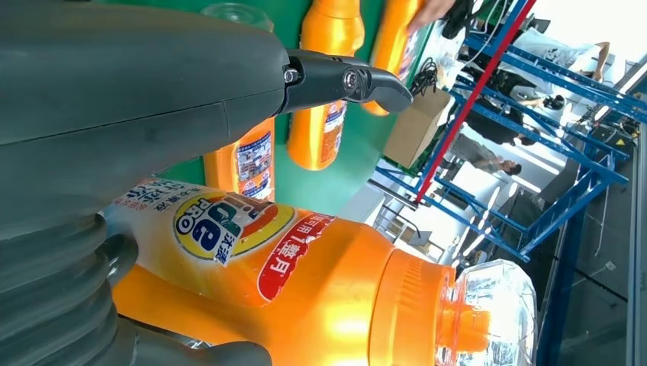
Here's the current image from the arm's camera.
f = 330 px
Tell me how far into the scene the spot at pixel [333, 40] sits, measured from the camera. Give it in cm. 37.7 centimeters
